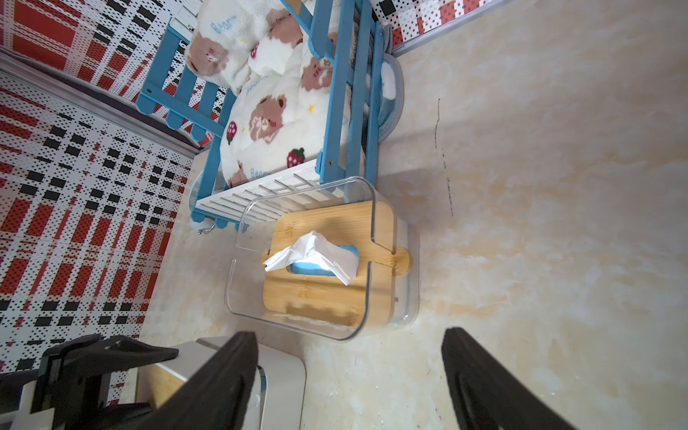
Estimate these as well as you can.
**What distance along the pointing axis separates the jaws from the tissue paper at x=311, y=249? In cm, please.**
Projected onto the approach axis, the distance from the fingertips to the tissue paper at x=311, y=249 comes to 12.1 cm.

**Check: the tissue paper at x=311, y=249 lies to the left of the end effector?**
yes

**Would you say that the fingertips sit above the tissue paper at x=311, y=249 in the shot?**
No.

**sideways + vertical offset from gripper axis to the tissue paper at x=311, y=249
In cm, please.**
Aligning the claw with the tissue paper at x=311, y=249 in the tool frame takes 3.3 cm to the left and 4.1 cm down.

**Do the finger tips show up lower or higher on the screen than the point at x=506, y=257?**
The finger tips are lower in the picture.

